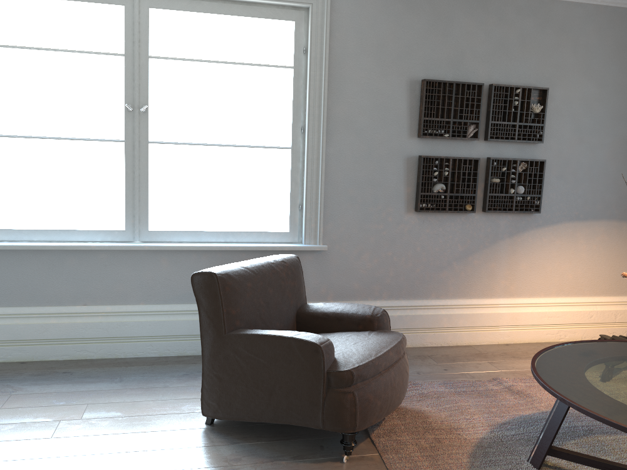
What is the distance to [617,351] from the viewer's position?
8.60 feet

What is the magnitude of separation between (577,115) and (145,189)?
10.9ft

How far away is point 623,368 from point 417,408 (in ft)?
3.51

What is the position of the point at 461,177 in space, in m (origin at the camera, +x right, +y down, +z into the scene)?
(1.10, -0.43, 4.11)

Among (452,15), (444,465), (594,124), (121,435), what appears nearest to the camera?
(444,465)

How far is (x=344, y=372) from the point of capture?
2.41 metres

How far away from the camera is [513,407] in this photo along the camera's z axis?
10.2 feet

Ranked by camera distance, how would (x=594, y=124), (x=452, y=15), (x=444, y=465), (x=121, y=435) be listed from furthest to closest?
(x=594, y=124)
(x=452, y=15)
(x=121, y=435)
(x=444, y=465)

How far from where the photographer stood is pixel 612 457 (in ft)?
8.44

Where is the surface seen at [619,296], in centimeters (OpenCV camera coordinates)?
(253, 51, 459)

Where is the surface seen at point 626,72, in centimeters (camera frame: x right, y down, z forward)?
(247, -128, 439)

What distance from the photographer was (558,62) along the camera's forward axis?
167 inches

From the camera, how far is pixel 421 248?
418 cm

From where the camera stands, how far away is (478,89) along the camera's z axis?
4.11 m

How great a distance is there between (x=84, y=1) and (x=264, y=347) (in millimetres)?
2564

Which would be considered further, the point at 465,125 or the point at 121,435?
the point at 465,125

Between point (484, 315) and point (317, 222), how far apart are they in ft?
4.99

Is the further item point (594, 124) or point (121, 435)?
point (594, 124)

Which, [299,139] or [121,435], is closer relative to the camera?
[121,435]

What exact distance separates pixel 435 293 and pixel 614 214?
1.66 meters

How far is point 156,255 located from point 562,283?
124 inches

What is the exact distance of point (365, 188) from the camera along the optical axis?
4.04 metres

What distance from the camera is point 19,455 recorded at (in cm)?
245
